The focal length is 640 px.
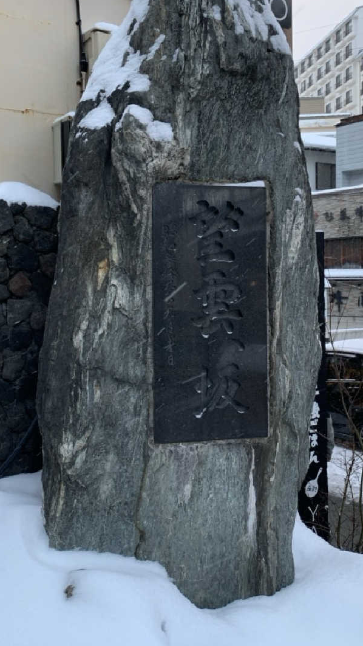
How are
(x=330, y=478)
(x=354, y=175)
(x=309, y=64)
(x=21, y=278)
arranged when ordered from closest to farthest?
(x=21, y=278) → (x=330, y=478) → (x=354, y=175) → (x=309, y=64)

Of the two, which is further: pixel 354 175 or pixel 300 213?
pixel 354 175

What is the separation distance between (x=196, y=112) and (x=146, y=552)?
10.2ft

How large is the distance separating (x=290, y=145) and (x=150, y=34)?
1303 millimetres

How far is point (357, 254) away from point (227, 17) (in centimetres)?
1854

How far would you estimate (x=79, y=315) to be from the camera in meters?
4.50

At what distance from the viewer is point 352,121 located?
24.7m

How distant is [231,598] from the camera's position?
472cm

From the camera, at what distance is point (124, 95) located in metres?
4.42

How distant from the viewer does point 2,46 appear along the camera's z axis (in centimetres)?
631

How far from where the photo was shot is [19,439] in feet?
19.8

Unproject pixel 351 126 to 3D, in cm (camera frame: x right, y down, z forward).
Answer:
(660, -765, 2481)

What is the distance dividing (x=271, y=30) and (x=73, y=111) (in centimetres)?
277

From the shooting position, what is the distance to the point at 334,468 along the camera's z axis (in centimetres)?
1176

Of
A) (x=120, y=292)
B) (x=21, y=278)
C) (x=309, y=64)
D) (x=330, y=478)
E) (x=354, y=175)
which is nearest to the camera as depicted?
(x=120, y=292)

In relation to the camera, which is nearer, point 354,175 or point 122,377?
point 122,377

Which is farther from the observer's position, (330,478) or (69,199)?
(330,478)

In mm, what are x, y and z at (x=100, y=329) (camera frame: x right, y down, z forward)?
(-565, 46, 4457)

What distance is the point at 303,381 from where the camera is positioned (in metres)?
5.00

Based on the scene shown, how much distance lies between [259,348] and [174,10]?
2.48 metres

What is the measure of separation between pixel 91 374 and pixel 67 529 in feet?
3.58

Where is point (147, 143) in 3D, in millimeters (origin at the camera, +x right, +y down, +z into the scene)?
(-229, -1217, 4323)

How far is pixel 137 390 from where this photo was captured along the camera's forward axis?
4.49 meters
